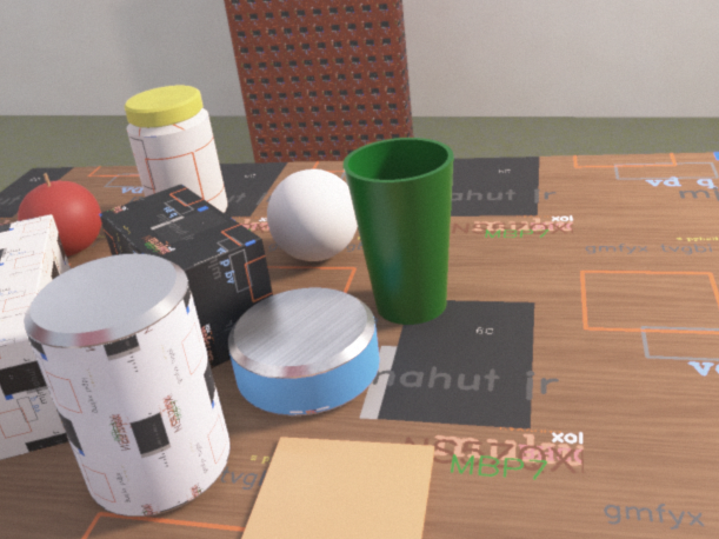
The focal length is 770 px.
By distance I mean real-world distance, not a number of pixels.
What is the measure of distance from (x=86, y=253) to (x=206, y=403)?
0.305m

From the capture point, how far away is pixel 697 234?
21.46 inches

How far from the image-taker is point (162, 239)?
0.471 m

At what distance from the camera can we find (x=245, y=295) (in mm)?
467

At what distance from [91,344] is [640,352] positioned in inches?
11.73

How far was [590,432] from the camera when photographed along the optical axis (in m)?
0.393

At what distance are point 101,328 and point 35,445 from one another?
0.471 ft

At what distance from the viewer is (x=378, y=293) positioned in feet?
1.602

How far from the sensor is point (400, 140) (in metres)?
0.482

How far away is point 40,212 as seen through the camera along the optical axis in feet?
1.927

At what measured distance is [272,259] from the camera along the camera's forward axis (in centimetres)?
58.3

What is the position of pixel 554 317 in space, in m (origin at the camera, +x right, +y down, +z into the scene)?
(0.120, 0.029, 0.480)

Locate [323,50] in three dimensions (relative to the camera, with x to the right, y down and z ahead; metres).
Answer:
(-0.114, -0.682, 2.387)

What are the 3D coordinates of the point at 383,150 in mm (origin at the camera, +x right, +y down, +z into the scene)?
(15, -75, 484)

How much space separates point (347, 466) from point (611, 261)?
24.8 cm

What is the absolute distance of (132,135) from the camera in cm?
60.0

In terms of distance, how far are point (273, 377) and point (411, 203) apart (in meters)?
0.124
